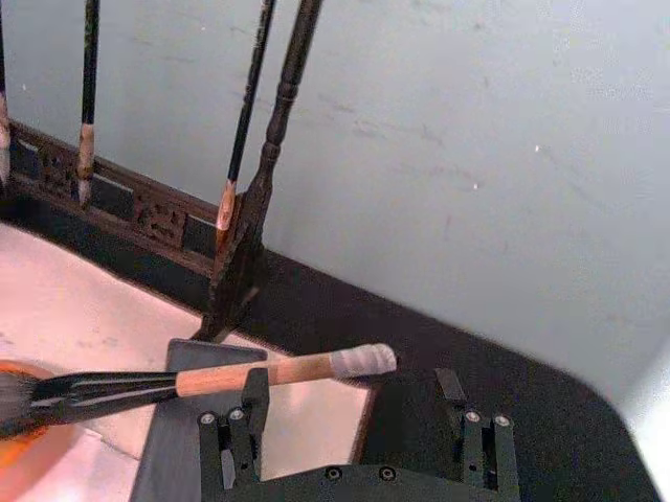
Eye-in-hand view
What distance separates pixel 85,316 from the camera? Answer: about 31.9 centimeters
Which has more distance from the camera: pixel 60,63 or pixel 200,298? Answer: pixel 60,63
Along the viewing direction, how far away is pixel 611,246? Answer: about 39.5 centimeters
